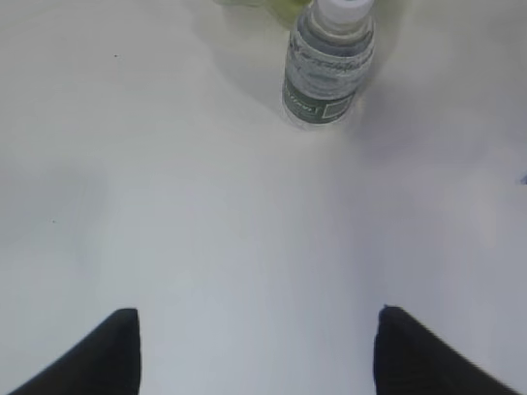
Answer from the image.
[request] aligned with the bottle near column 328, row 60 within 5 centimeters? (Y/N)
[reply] N
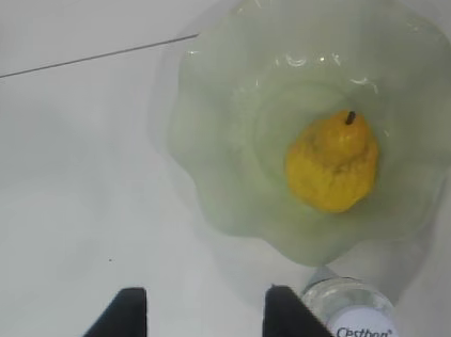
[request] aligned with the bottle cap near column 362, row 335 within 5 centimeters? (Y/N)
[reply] N
